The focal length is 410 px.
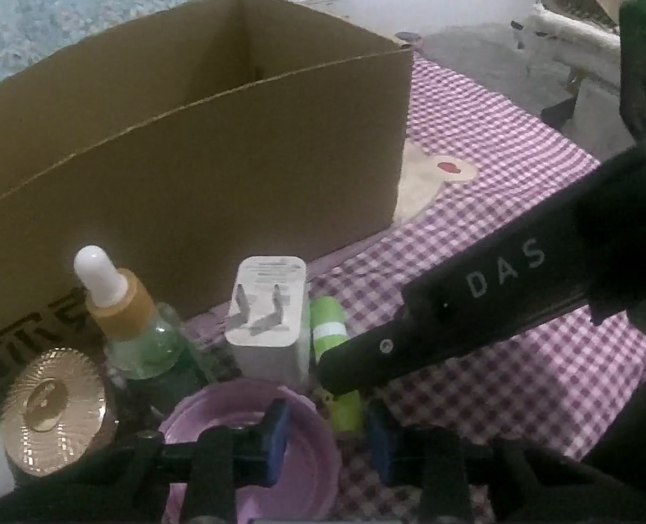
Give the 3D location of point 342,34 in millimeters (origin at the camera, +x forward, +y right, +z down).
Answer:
(200, 10, -126)

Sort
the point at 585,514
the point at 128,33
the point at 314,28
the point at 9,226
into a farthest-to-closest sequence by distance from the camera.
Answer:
1. the point at 128,33
2. the point at 314,28
3. the point at 9,226
4. the point at 585,514

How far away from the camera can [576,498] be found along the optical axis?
0.055m

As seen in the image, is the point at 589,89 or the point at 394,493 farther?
the point at 589,89

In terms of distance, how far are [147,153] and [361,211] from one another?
0.120m

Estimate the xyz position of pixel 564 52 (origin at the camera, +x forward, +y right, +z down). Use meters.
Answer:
(0.513, 0.382, -0.352)

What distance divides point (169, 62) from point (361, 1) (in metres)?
1.629

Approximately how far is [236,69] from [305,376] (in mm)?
285

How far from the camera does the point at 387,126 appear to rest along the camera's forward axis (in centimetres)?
18.7

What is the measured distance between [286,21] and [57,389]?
25.5cm

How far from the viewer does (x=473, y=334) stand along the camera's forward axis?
98 millimetres

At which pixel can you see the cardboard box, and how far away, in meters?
(171, 158), 0.139 meters

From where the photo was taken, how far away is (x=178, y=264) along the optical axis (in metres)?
0.175

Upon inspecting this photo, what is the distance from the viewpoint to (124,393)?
15.2cm

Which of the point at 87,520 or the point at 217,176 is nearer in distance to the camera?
the point at 87,520

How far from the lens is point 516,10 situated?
2.111 meters

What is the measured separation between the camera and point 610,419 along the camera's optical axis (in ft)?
0.506

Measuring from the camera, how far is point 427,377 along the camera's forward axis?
0.177 m
